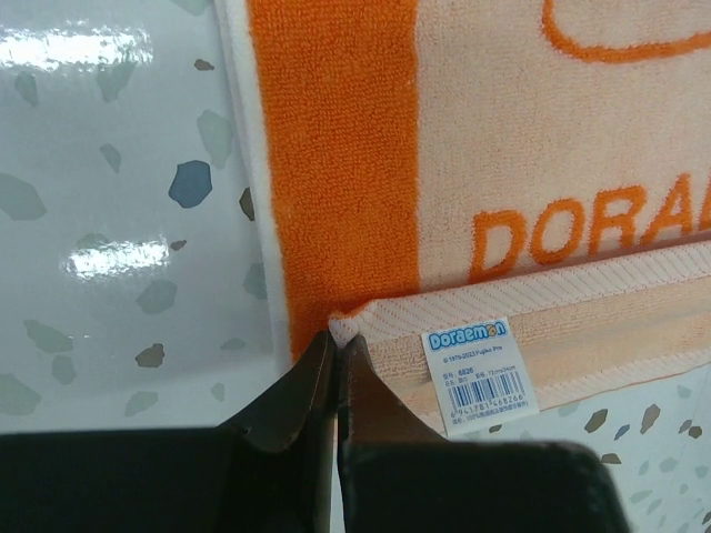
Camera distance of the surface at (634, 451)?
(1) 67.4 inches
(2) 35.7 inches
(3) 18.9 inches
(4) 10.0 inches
(4) 10.0 inches
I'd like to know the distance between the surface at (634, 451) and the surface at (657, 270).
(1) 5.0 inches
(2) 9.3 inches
(1) 5.0 inches
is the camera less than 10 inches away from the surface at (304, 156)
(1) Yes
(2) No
(1) Yes
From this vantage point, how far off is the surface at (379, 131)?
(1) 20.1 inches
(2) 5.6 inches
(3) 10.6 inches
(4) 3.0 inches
(2) 5.6 inches
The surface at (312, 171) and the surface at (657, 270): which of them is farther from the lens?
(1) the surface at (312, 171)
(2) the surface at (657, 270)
(2) the surface at (657, 270)
